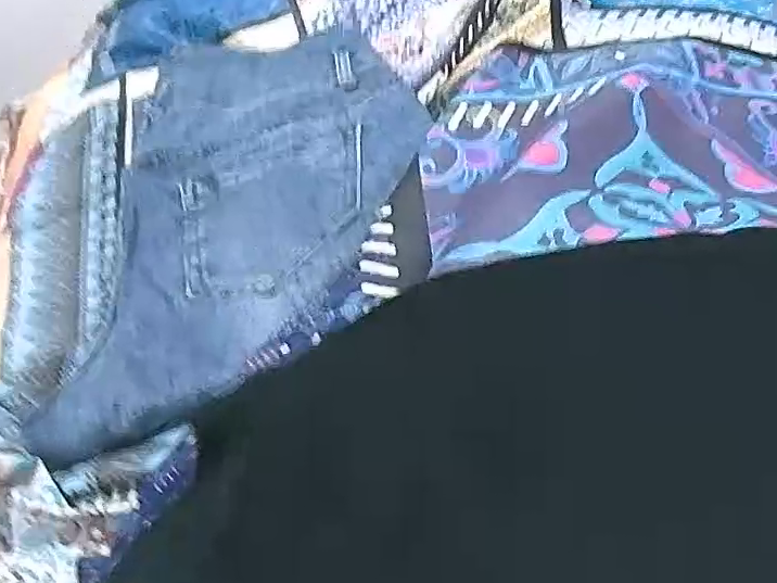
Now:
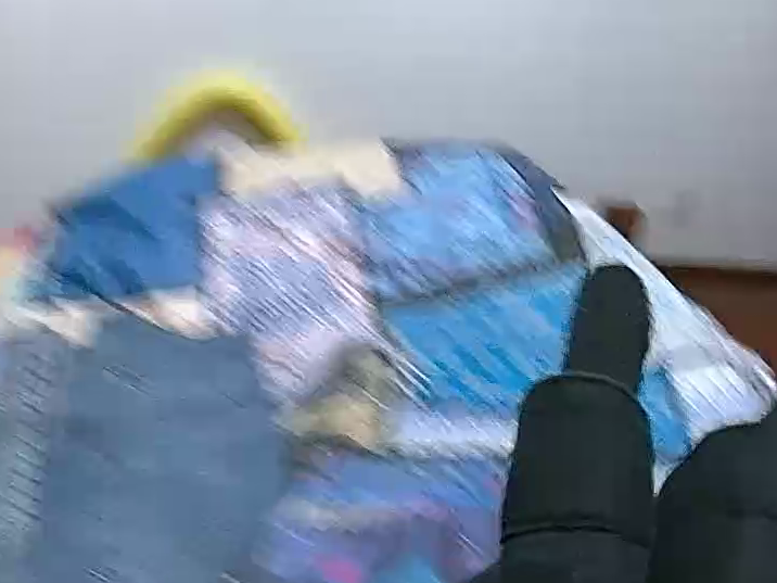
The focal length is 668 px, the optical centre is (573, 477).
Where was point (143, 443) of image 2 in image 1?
[245, 154]
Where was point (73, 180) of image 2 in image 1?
hidden
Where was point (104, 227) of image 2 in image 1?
out of view
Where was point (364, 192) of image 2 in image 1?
out of view
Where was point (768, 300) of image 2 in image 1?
out of view
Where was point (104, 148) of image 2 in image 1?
out of view
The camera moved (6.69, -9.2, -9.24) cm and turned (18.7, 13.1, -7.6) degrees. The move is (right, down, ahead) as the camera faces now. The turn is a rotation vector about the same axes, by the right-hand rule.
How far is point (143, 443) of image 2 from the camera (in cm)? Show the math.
In image 1: (245, 154)
Lens distortion: too large to triangulate
Depth ≈ 43.3 cm
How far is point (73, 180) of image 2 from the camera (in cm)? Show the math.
In image 1: hidden, so can't triangulate
Depth ≈ 104.6 cm
